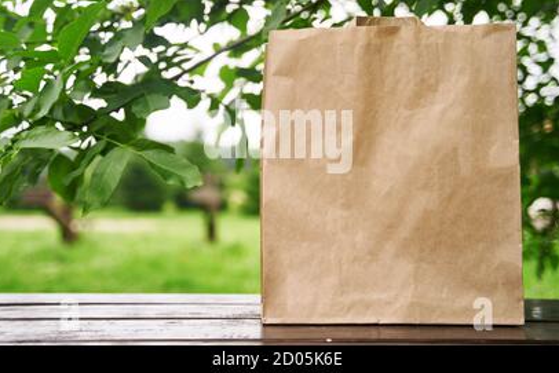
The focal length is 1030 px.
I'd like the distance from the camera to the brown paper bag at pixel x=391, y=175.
111.1 centimetres
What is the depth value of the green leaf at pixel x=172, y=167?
113.8 centimetres
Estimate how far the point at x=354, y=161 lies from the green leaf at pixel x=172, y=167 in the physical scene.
20.0 centimetres
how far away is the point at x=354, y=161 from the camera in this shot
111.3 centimetres
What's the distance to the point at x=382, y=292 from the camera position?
111.4 centimetres
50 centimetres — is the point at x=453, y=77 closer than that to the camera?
no
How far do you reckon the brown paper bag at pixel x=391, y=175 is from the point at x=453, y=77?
12.5 centimetres
